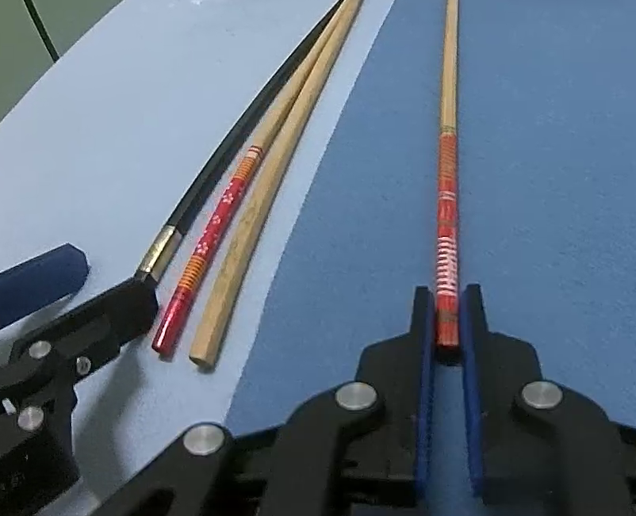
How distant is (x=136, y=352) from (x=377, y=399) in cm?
10.3

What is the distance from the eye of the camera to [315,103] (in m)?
0.205

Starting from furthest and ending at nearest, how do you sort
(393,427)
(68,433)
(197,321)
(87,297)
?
(87,297), (197,321), (68,433), (393,427)

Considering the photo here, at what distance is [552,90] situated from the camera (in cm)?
16.6

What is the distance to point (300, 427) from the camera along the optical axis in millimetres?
74

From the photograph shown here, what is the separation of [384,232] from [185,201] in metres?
0.079

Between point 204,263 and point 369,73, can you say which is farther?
point 369,73

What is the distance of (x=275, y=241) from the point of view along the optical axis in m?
0.162

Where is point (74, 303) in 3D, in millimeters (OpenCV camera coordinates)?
(-98, 21, 176)

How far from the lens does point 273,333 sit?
0.462 feet

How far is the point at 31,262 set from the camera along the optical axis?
0.164 m

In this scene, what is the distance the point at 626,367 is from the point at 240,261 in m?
0.117

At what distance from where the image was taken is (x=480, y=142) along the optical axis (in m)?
0.161

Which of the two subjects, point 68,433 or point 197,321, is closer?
point 68,433

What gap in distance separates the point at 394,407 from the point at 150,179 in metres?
0.167

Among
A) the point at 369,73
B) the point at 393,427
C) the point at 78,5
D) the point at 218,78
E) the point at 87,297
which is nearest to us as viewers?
the point at 393,427

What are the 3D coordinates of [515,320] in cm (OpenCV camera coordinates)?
(5.0, 1.7, 11.9)

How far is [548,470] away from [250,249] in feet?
0.390

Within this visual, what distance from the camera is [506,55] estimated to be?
188mm

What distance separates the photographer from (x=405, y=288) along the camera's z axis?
0.135 metres

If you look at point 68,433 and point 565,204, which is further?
point 565,204

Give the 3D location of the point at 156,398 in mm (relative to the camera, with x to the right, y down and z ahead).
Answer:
(-51, 43, 139)

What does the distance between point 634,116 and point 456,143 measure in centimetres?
7.0
